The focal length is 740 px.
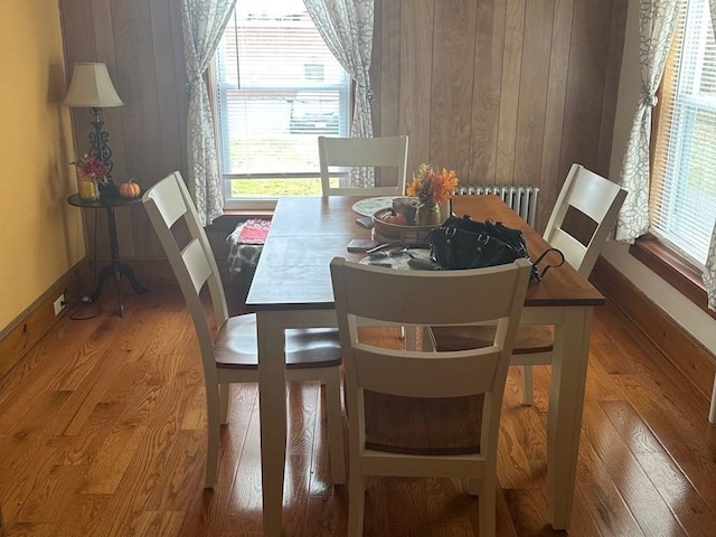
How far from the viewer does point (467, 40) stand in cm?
402

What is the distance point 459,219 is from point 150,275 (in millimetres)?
2628

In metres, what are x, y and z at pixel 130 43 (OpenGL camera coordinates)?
(-1.20, 1.19, -3.92)

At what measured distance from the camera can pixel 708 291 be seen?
2.75 meters

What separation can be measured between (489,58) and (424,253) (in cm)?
214

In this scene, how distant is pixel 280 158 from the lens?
4301 millimetres

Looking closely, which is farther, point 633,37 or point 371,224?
point 633,37

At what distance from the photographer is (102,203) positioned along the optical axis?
12.3 ft

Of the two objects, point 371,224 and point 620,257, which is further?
point 620,257

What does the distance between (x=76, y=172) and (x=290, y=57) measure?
1308 millimetres

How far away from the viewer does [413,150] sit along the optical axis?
4.18 meters

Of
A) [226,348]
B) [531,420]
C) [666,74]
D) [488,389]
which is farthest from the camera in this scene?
[666,74]

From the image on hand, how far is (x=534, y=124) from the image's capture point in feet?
13.6

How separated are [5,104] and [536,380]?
258cm

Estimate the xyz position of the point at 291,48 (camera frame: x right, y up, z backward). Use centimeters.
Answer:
(-37, 121, -411)

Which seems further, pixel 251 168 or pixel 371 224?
pixel 251 168

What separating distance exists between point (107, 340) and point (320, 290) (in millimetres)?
1920

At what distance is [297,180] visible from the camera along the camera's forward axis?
435 centimetres

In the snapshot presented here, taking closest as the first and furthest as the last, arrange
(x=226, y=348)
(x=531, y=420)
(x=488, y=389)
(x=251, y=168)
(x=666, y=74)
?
(x=488, y=389) < (x=226, y=348) < (x=531, y=420) < (x=666, y=74) < (x=251, y=168)

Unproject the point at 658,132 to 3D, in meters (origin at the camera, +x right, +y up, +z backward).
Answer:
(1.47, 0.66, -3.63)

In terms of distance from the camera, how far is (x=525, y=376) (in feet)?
9.39

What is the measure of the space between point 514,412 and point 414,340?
18.8 inches

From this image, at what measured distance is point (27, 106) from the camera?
3.47 metres
